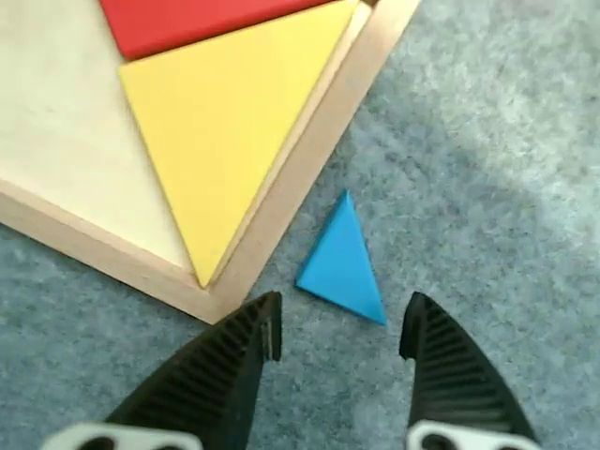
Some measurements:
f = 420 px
Report the point-to-point distance between the spot at x=397, y=328 and the spot at x=195, y=104. (in centimeters) Return JSON.
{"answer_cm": 10.0}

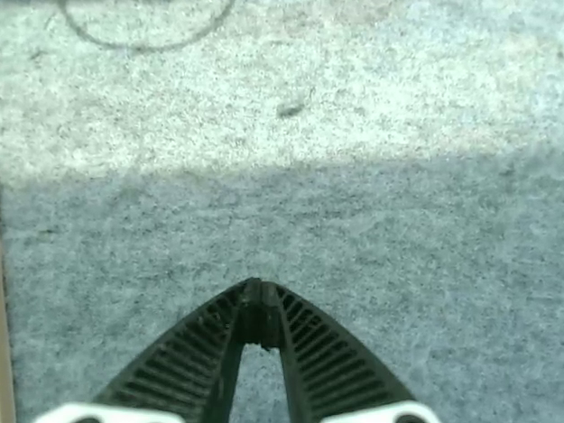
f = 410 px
Report the point-to-point distance between the spot at x=142, y=317 and the spot at x=346, y=16. (in centimeters) Return JSON.
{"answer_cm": 17.1}

